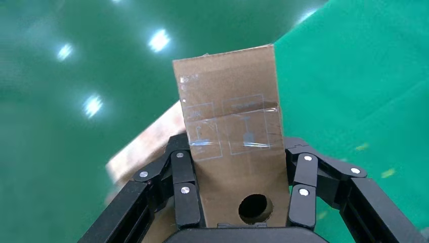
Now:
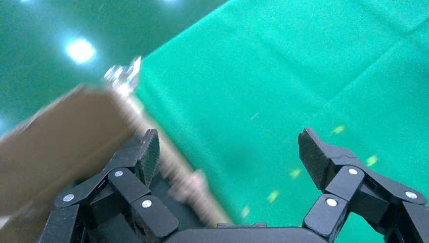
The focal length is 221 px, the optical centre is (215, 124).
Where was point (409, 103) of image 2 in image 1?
out of view
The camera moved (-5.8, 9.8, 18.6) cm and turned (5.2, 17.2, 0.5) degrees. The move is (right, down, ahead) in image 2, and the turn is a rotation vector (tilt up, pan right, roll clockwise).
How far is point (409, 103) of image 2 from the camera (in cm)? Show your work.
Match in image 1: out of view, so can't triangulate
Depth ≈ 46.0 cm
